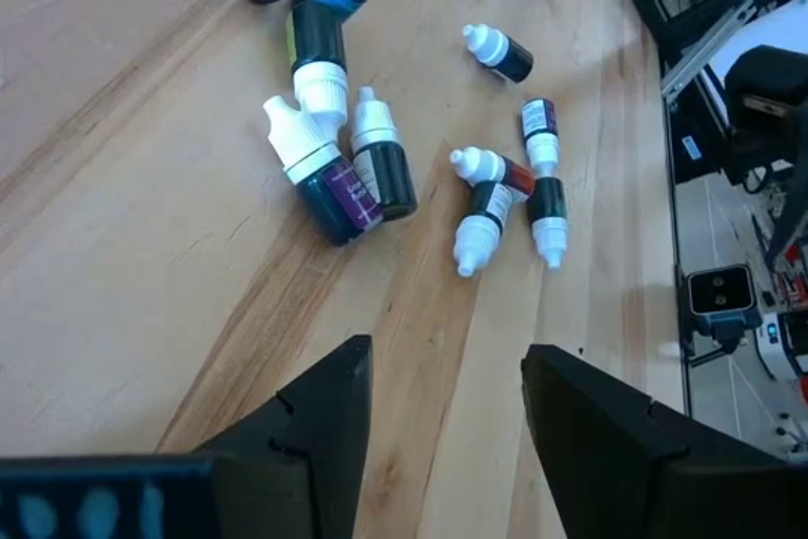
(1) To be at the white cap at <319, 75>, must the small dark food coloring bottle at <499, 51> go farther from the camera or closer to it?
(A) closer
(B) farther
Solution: (A)
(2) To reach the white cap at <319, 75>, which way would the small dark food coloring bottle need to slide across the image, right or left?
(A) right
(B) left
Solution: (B)
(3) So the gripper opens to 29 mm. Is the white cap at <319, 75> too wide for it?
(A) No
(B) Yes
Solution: (A)
